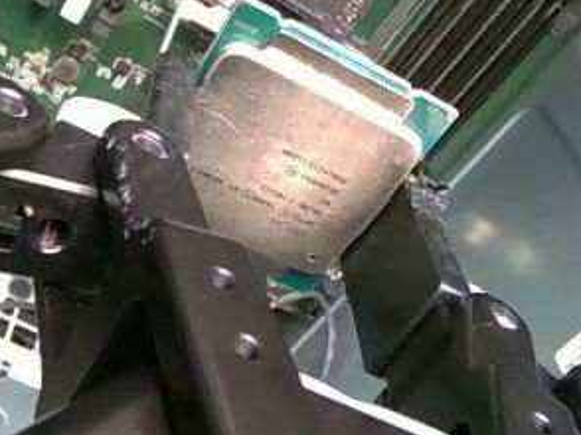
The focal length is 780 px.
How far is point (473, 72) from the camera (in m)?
0.274
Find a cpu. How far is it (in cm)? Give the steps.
Location: (295, 159)
Endpoints: (196, 91), (384, 203)
Span in the image = √((384 - 196)² + (203 - 91)²) = 219 px
True span ≈ 4.1 cm
Distance from the camera = focal length × true span / span in the image = 780 × 4.1 / 219 = 14.6 cm
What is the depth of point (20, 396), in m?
0.252
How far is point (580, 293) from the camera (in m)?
0.215
